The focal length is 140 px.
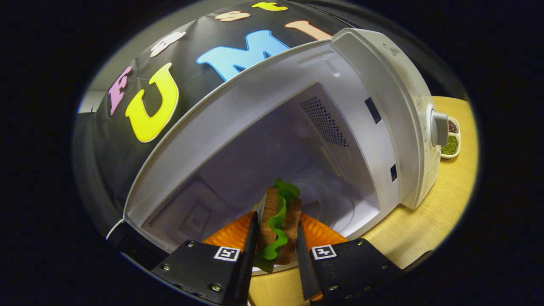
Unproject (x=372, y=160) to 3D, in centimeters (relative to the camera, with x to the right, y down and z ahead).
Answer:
(8.3, 0.4, 9.4)

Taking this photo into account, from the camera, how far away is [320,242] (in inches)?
2.92

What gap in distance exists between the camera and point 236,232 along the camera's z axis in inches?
3.60

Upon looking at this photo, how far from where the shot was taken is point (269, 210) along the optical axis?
4.63 inches

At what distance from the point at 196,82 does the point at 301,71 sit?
45.3 centimetres

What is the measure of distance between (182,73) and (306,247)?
60.9 cm

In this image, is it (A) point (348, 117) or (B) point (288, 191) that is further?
(B) point (288, 191)

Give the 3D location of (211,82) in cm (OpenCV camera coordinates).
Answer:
(-20.4, -27.1, 35.1)

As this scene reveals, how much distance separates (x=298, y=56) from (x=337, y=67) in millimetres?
28

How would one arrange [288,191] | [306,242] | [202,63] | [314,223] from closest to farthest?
[306,242] < [314,223] < [288,191] < [202,63]

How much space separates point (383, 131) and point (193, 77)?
53.1 cm

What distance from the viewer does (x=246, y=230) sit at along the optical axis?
96mm

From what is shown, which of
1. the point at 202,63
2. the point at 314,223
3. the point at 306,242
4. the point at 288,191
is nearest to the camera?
the point at 306,242

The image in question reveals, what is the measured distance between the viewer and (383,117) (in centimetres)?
7.9

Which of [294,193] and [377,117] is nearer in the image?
[377,117]

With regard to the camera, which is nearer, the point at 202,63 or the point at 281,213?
the point at 281,213

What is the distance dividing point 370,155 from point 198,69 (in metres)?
0.548

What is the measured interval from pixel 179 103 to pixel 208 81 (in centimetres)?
12.7

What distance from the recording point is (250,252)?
6.7 cm

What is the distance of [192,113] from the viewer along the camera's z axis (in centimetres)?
6.8

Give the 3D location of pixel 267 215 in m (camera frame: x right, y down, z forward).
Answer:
(-0.006, 0.062, 0.114)

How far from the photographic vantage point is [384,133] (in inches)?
3.34

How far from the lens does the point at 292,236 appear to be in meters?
0.098
